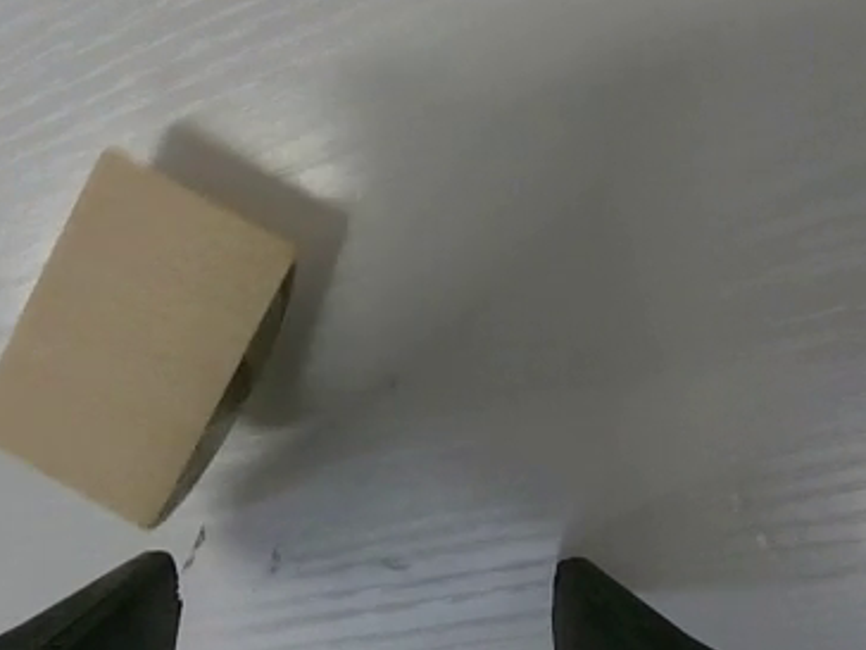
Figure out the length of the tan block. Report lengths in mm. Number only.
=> 44
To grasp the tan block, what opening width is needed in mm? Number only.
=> 29
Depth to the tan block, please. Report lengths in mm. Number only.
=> 123
